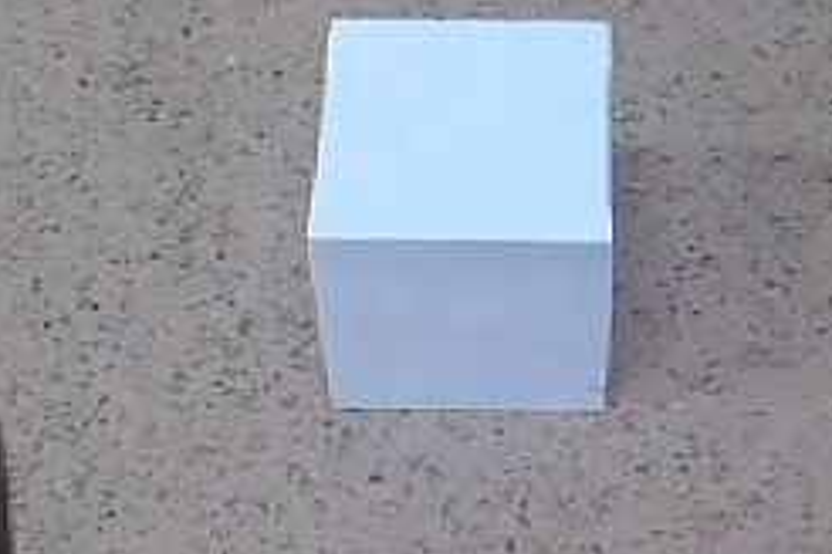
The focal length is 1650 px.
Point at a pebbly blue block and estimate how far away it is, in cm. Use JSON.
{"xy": [458, 231], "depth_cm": 31.6}
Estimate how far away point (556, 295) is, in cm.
32.8
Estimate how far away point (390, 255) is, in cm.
31.9
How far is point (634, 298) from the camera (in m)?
0.382
